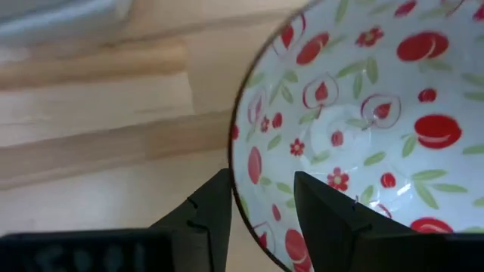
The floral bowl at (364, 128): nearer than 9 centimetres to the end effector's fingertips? yep
